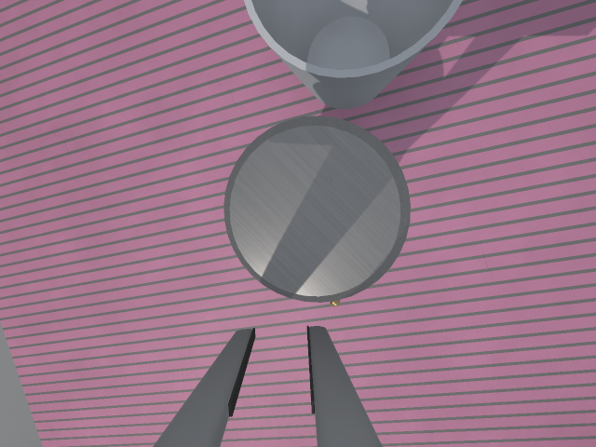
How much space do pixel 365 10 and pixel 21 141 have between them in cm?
31.5

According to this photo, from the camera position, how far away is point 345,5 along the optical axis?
0.18 meters

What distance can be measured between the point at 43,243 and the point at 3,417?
32.8 cm

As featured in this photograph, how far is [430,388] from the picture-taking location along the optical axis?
0.22 meters

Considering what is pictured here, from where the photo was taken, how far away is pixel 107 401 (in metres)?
0.27

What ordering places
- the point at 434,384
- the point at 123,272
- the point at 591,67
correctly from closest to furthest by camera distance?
the point at 591,67 < the point at 434,384 < the point at 123,272

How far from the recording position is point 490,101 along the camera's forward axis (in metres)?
0.18

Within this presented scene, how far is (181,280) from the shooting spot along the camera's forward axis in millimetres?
241

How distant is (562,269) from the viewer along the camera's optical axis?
0.19 metres

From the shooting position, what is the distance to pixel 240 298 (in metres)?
0.23

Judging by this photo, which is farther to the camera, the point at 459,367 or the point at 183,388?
the point at 183,388

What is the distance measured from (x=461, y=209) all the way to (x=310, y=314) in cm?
14.2

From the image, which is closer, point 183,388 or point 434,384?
point 434,384

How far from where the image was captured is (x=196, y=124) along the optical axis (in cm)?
21.9

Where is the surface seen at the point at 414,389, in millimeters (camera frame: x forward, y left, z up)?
(220, -96, -136)

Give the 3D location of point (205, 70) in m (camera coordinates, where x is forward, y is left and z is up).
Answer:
(0.212, 0.073, 0.121)
